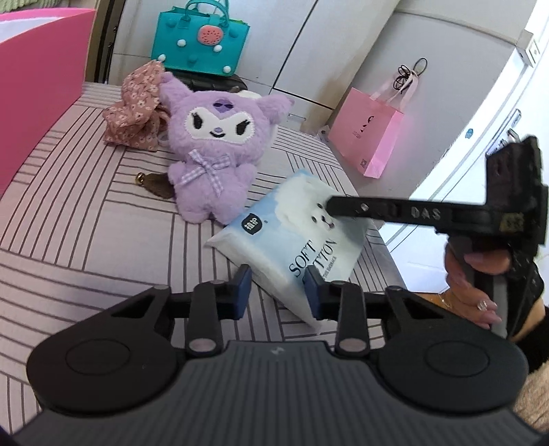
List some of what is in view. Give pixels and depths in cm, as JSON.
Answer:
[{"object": "pale blue tissue pack", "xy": [292, 233], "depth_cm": 18.3}, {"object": "striped bed", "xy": [86, 223], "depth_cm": 13.7}, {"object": "pink paper bag", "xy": [367, 137], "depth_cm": 84.5}, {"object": "purple plush", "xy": [216, 154], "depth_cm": 16.9}, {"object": "floral cloth", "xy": [137, 110], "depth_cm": 16.6}]

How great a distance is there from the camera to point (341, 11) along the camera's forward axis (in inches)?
31.33

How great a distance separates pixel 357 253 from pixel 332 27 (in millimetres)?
1045

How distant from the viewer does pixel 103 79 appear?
0.825 m

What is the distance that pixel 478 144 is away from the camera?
596mm

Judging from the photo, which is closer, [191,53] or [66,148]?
[66,148]

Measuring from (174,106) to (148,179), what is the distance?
59 mm

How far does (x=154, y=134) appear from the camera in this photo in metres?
0.203

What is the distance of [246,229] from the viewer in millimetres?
168

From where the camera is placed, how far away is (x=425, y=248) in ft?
3.130

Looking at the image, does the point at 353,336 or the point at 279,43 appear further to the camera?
the point at 279,43

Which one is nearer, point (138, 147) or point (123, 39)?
point (138, 147)

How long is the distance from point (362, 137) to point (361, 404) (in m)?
0.941

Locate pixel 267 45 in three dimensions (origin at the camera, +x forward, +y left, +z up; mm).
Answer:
(871, 34, 663)

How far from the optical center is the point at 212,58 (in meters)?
0.709

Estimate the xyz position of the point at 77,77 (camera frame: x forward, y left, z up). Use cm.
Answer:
(19.0, 22.2, 14.9)

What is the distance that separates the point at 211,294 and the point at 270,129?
0.444 ft

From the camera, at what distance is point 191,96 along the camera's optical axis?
0.170m
